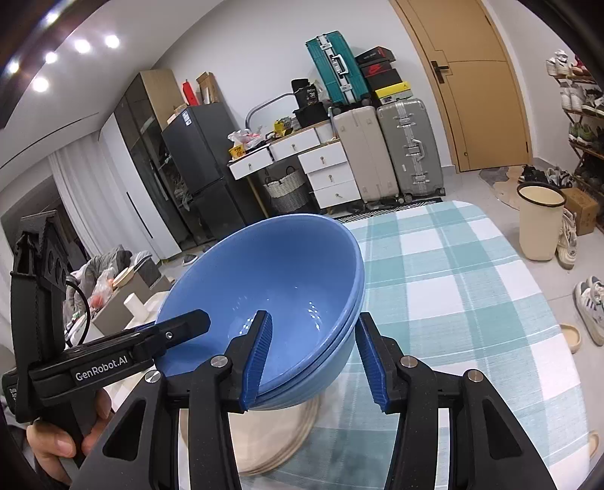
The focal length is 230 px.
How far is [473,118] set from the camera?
1.50m

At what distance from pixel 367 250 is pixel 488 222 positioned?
290mm

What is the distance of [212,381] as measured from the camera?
0.06m

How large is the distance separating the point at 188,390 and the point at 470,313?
0.33 metres

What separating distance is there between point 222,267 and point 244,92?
259.5cm

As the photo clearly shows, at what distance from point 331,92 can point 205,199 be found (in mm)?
1687

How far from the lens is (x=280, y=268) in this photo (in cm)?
22.6

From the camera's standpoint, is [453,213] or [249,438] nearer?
[249,438]

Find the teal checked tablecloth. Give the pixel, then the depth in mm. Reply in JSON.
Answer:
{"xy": [453, 283], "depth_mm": 321}

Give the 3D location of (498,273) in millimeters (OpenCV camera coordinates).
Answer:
(304, 22, 287)

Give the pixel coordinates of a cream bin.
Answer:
[540,222]

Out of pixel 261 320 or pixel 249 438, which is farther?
pixel 249 438

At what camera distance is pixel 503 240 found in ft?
1.09

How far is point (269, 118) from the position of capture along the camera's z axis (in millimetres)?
2075

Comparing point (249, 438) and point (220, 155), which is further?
point (220, 155)

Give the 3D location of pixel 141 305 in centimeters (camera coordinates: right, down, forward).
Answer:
(-82.6, 22.3, 87.7)

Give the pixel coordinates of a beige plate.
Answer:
[279,445]

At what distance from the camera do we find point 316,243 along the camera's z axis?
7.88 inches

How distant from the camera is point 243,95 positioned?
1.97 metres

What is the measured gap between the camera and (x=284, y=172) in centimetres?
226.2
